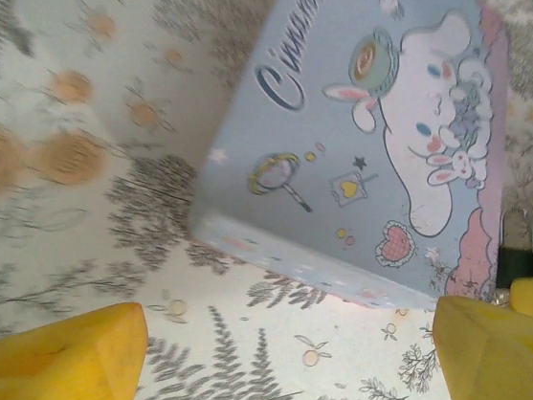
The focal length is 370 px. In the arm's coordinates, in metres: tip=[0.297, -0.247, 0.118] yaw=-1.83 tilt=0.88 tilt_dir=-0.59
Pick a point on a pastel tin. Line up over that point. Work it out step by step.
Pastel tin: pixel (350, 177)
Where the gripper would land: (215, 322)
Offset right in the picture ≈ 0.036 m
Offset up in the picture ≈ 0.052 m
Picture right, in the arm's axes = (cos(yaw), sin(yaw)) = (cos(-1.83), sin(-1.83)) = (-0.256, -0.967)
Picture up, in the arm's axes = (-sin(yaw), cos(yaw)) = (0.967, -0.256)
Move = offset right · picture right + offset up · picture up = 0.036 · (-0.256, -0.967) + 0.052 · (0.967, -0.256) = (0.041, -0.048) m
Target = tip + move = (0.297, -0.247) + (0.041, -0.048) = (0.338, -0.295) m
Length of the move = √(0.041² + (-0.048)²) = 0.063 m
Lined up already (within 0.02 m)? 0.063 ≥ 0.02, so no
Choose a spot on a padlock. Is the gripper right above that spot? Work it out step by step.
Padlock: pixel (516, 263)
Where the gripper would land: (215, 322)
Offset right in the picture ≈ 0.184 m
Offset up in the picture ≈ 0.032 m
Picture right, in the arm's axes = (cos(yaw), sin(yaw)) = (cos(-1.83), sin(-1.83)) = (-0.256, -0.967)
Picture up, in the arm's axes = (-sin(yaw), cos(yaw)) = (0.967, -0.256)
Move = offset right · picture right + offset up · picture up = 0.184 · (-0.256, -0.967) + 0.032 · (0.967, -0.256) = (-0.016, -0.186) m
Target = tip + move = (0.297, -0.247) + (-0.016, -0.186) = (0.281, -0.433) m
Length of the move = √((-0.016)² + (-0.186)²) = 0.187 m
Lined up (within 0.02 m)? 0.187 ≥ 0.02, so no
